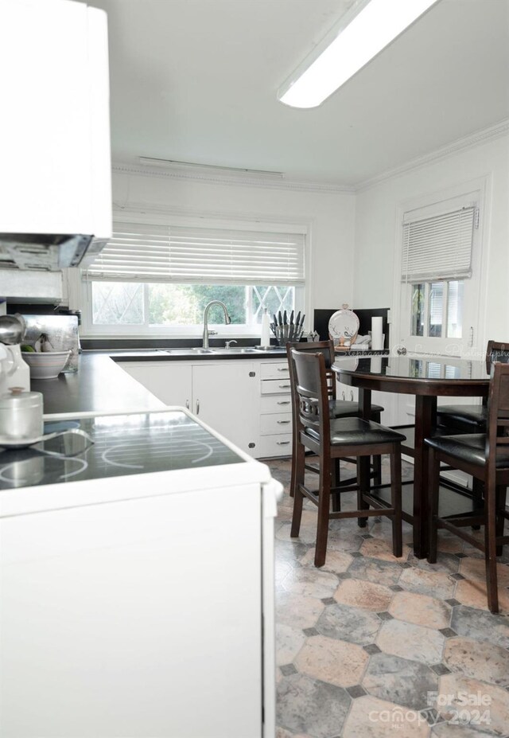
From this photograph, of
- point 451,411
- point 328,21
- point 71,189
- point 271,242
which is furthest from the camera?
point 271,242

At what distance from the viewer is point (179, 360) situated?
382 cm

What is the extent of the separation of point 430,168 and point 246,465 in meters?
3.62

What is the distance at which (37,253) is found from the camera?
115 cm

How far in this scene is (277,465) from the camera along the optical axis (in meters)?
4.08

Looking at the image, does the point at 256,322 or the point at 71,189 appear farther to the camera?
the point at 256,322

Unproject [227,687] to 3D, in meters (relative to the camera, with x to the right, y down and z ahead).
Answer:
(-0.05, 0.64, 1.00)

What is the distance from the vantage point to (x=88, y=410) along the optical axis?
158 centimetres

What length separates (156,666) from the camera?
0.95 meters

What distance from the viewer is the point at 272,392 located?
4098mm

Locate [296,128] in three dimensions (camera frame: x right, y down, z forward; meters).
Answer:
(0.28, -1.61, 3.33)

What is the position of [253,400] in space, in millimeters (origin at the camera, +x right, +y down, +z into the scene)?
(-10, 260, 4059)

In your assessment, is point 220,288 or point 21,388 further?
point 220,288

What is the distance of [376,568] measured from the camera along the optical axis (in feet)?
7.88

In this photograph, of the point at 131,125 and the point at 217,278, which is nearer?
the point at 131,125

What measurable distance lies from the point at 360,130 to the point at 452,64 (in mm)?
907

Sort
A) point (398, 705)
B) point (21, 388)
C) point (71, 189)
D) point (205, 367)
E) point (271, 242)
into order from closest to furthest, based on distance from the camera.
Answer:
1. point (71, 189)
2. point (21, 388)
3. point (398, 705)
4. point (205, 367)
5. point (271, 242)

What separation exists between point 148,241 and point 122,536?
366 centimetres

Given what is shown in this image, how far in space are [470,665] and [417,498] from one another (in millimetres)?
863

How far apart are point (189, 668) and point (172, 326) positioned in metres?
3.69

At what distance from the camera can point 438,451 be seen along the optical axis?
7.66 feet

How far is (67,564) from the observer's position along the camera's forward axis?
2.86 feet

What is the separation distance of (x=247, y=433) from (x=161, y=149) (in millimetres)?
2287
